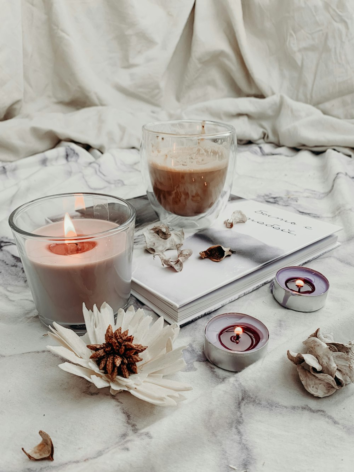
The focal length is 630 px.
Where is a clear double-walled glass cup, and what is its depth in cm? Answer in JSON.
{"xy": [188, 170], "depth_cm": 48.1}
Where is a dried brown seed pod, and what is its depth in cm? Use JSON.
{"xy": [216, 253], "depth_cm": 44.6}
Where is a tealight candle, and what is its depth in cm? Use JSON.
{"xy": [235, 341], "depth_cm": 36.8}
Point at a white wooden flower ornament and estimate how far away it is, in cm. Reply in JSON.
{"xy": [124, 354], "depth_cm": 34.2}
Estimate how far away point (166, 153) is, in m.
0.489
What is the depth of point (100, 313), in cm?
36.4
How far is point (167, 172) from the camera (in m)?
0.488
